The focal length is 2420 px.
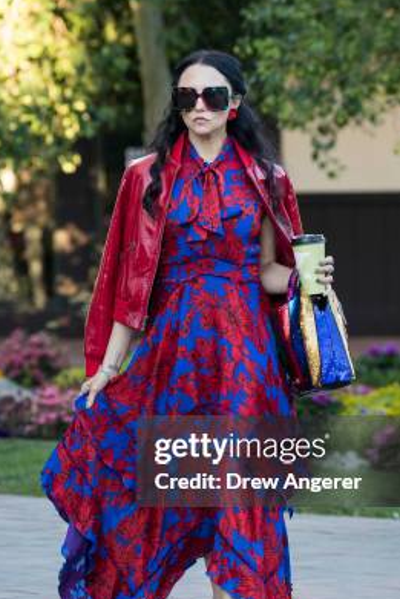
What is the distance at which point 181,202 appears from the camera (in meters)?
7.04

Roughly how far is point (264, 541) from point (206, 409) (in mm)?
418

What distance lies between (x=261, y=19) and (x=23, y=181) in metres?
8.20

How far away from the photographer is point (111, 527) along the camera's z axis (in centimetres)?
702

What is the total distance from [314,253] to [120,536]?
1.00 meters

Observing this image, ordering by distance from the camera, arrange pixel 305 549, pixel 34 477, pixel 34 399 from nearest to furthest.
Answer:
pixel 305 549 < pixel 34 477 < pixel 34 399

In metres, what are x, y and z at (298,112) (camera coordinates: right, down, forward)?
(0.80, -1.53, 19.77)

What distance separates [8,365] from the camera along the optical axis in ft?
58.8

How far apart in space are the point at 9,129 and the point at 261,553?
16508 mm

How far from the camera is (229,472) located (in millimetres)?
6897

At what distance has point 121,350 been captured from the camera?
278 inches

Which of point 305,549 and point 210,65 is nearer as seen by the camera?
point 210,65

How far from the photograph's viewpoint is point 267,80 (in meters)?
20.4

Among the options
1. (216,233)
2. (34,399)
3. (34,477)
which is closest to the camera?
(216,233)

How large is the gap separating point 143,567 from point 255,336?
74cm

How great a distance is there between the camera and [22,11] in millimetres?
22918

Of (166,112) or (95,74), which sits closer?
(166,112)

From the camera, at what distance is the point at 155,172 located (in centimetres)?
710

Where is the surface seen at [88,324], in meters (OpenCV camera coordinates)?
(-0.33, 0.07, 7.08)

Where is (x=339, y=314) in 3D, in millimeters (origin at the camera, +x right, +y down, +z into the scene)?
(403, 44, 7006)

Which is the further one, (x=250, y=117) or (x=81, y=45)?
(x=81, y=45)

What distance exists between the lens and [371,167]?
28247mm

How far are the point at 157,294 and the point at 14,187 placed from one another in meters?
22.3
